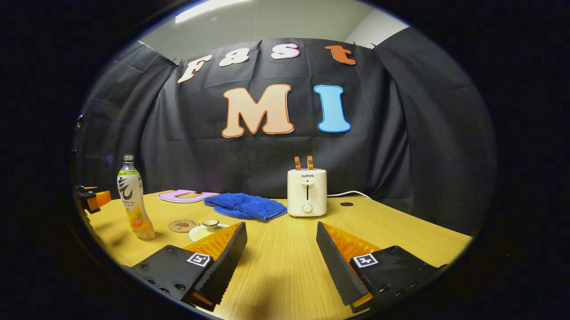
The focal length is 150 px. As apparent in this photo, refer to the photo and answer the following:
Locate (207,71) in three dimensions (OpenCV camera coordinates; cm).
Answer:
(-57.7, -78.1, 73.1)

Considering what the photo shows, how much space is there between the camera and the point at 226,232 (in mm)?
116

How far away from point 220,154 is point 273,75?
616mm

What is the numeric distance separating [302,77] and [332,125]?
37.0cm

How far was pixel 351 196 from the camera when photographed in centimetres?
68.7

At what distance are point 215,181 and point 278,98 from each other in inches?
25.49

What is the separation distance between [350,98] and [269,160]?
0.604 metres

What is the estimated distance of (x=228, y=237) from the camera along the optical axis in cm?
10.7

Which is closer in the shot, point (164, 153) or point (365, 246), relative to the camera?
point (365, 246)

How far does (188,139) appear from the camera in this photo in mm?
763

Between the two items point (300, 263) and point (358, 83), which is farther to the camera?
point (358, 83)

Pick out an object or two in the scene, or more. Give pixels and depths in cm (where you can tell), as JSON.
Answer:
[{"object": "round brown coaster", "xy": [183, 226], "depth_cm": 29.0}, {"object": "pink letter cutout", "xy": [173, 197], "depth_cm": 55.4}, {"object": "bottle", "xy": [132, 198]}, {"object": "white toaster", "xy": [307, 192], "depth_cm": 43.8}, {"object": "teacup lid", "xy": [209, 223]}, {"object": "blue cloth", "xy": [246, 206], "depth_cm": 46.1}]

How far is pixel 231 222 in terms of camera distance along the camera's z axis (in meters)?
0.385

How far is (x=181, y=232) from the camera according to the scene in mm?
252

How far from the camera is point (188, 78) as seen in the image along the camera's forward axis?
2.444 ft

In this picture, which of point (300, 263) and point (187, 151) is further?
point (187, 151)

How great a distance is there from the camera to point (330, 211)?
48.7cm

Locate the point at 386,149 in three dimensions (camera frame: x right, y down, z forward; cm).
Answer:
(55.6, -8.9, 63.1)
